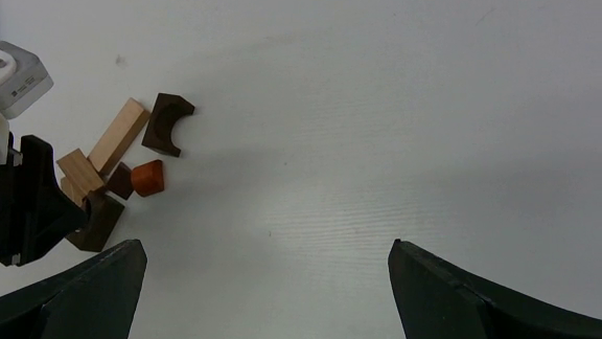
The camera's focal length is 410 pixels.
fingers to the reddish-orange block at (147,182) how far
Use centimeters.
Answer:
31 cm.
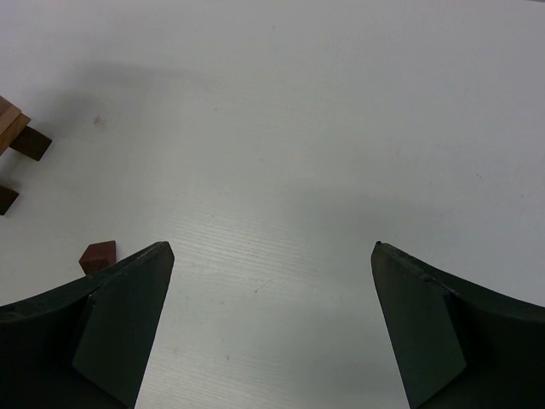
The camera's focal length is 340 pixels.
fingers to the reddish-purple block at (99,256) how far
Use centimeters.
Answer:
26 cm.
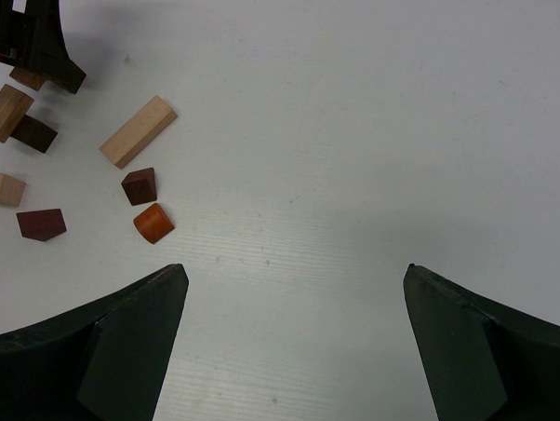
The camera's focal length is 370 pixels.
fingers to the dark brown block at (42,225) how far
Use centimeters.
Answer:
36 cm.
